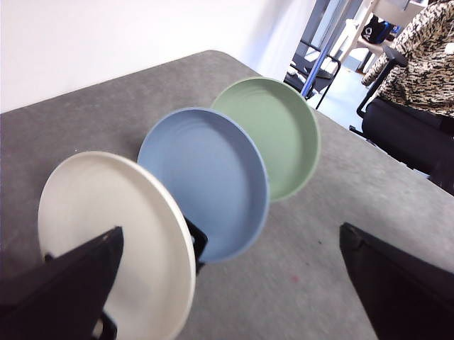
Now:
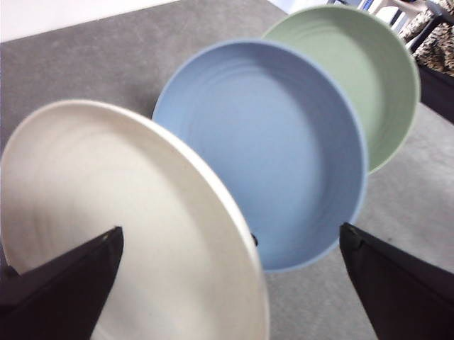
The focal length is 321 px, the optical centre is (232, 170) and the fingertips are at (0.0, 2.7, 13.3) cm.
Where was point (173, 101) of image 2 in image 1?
[152, 146]
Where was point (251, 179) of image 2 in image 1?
[204, 198]
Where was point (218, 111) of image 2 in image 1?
[182, 151]
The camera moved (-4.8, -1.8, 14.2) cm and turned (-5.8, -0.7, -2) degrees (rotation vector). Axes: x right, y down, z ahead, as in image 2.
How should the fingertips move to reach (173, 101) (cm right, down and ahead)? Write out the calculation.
In image 1: (152, 146)
Lens distortion: small
Corrected for the turn = (152, 146) rotated by (5.8, 0.7, 2) degrees = (157, 110)
Parallax in x = 157 - 173 = -16 px
Pixels from centre = 157 - 232 = -75 px
Depth = (focal length * move right - pixels from centre * move ahead) / parallax = (321 * (-4.8) - (-75) * 14.2) / (-16) = (-1540.8 - (-1065)) / (-16) = -475.8 / (-16) = 29.7 cm
Right of the camera = (x - centre x) * depth / focal length = (173 - 232) * 29.7 / 321 = -5.5 cm
Down from the camera = (y - centre y) * depth / focal length = (101 - 170) * 29.7 / 321 = -6.4 cm
Offset = (right, down, depth) - fingertips = (-5.5, -6.4, 29.7) - (0.0, 2.7, 13.3) = (-5.5, -9.1, 16.4) cm
Would the fingertips close on that exact spot? no
